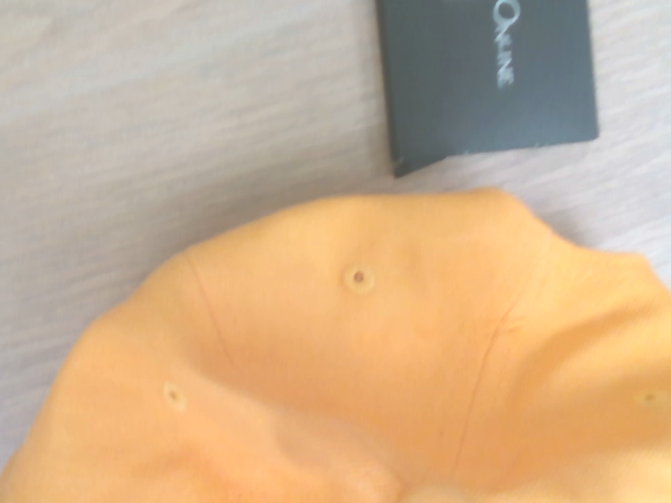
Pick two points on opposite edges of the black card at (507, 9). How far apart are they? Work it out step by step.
Actual size ≈ 5.9 cm
Edges: (379, 23), (585, 2)
Size in pixels = √((585 − 379)² + (23 − 2)²) = 207 px
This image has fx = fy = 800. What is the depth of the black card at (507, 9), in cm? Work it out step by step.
Depth = focal length × actual size / size in pixels = 800 × 5.9 / 207 = 22.8 cm
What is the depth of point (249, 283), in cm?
19.2
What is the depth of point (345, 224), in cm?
19.8
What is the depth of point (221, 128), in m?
0.232
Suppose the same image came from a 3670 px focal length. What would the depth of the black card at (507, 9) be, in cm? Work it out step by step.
Depth = focal length × actual size / size in pixels = 3670 × 5.9 / 207 = 104.6 cm
